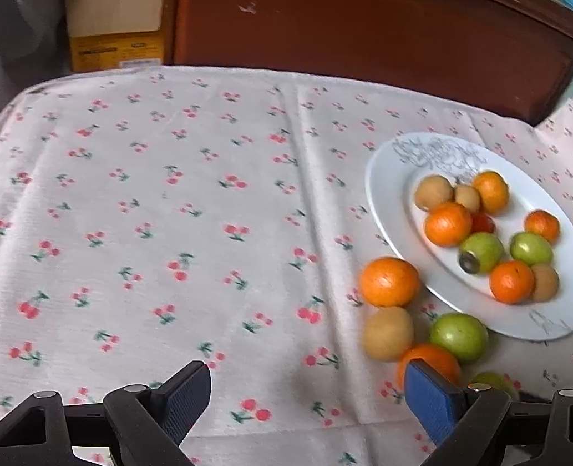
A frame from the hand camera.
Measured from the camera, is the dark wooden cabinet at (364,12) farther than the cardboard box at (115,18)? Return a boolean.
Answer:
False
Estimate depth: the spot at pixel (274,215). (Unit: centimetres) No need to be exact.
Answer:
Approx. 27 cm.
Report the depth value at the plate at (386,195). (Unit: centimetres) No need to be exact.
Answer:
Approx. 28 cm.
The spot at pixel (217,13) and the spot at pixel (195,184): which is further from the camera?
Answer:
The spot at pixel (217,13).
